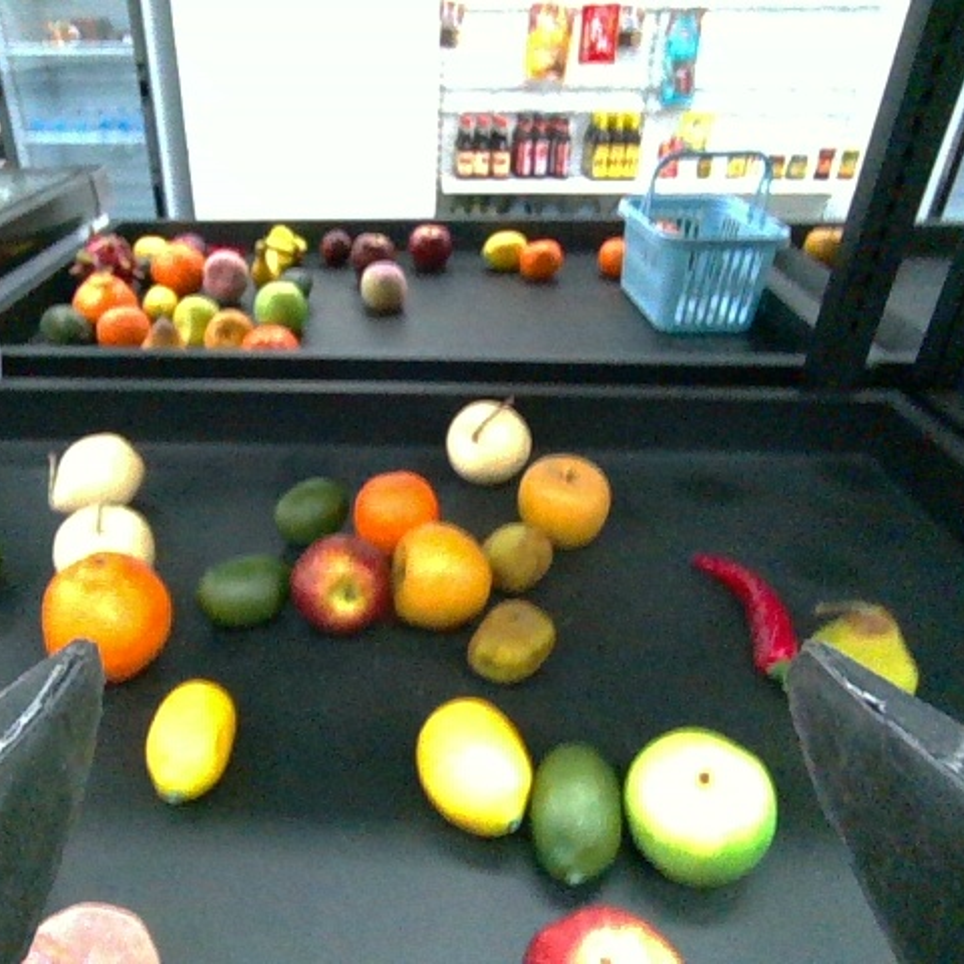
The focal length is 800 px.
how far away is the lemon near (474, 758) from the camera in this shot
Answer in centimetres. Just the number.
51.6
Where is the lemon near (474, 758) left-right relative to the gripper fingers, and how far (centimetres)?
right: 5.6
vertical distance from gripper axis to the lemon near (474, 758) (end-effector frame) (centimetres)?
down: 33.7
